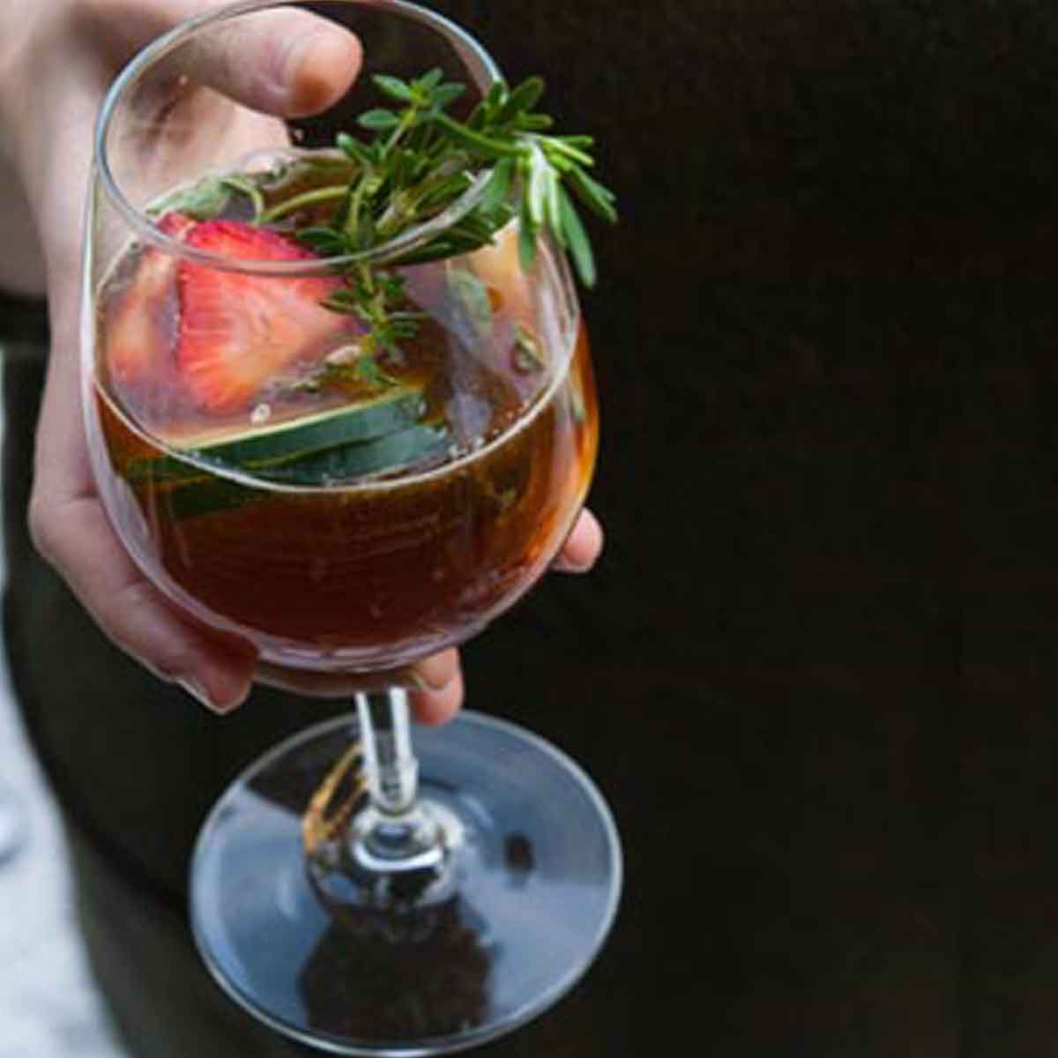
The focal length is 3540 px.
<question>width check, the glass base @ column 433, row 942 vs 40 millimeters: is it wider</question>
<answer>Yes.</answer>
<question>How far from the camera would you say the glass base @ column 433, row 942 is in millimeters?</question>
<answer>About 646 millimeters.</answer>
<question>How wide does the hand have to open to take the fruit garnish @ column 249, row 316 in millimeters?</question>
<answer>About 28 millimeters.</answer>
<question>the rosemary sprig @ column 443, row 175, width
Report lengths in millimeters.</question>
<answer>About 28 millimeters.</answer>
